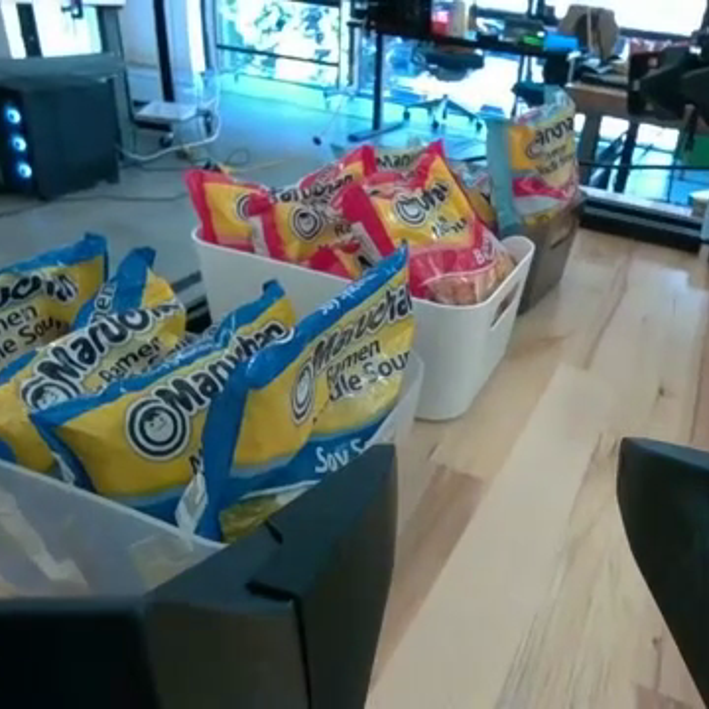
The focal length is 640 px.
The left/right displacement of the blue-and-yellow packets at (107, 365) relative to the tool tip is fifteen centimetres to the left.
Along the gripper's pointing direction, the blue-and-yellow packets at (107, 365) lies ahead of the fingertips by fourteen centimetres.
